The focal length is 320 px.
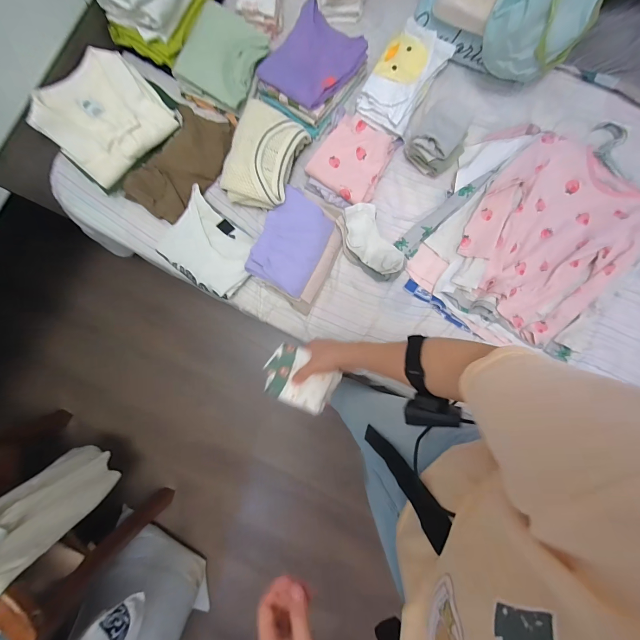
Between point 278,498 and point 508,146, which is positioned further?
point 278,498

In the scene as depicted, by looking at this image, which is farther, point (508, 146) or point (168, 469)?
point (168, 469)

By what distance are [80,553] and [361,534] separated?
914 millimetres

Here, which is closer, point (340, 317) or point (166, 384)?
point (340, 317)

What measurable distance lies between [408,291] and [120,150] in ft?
2.362

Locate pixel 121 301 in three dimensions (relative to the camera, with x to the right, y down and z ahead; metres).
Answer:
(-0.814, -0.077, 1.307)

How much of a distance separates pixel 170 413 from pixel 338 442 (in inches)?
28.24

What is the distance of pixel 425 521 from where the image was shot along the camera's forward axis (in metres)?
0.375

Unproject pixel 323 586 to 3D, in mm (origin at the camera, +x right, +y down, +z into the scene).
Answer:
(13, 1020, 1219)

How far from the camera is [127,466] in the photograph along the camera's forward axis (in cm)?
125.8

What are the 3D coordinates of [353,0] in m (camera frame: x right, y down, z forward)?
(0.078, -0.744, 0.741)

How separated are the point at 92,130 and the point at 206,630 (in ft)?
6.453

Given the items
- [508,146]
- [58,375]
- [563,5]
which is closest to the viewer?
[563,5]

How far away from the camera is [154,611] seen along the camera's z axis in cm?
96.7

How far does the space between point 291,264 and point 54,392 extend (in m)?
1.097

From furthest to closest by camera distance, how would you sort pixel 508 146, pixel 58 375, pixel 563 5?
pixel 58 375, pixel 508 146, pixel 563 5

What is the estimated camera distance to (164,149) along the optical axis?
28.77 inches

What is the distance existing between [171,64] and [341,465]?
4.566ft

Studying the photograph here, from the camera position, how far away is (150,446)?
1.289 metres

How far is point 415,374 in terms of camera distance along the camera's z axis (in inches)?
15.58

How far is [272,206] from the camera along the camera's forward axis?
0.708 meters

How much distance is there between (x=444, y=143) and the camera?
0.688 metres

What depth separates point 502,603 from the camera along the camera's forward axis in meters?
0.193
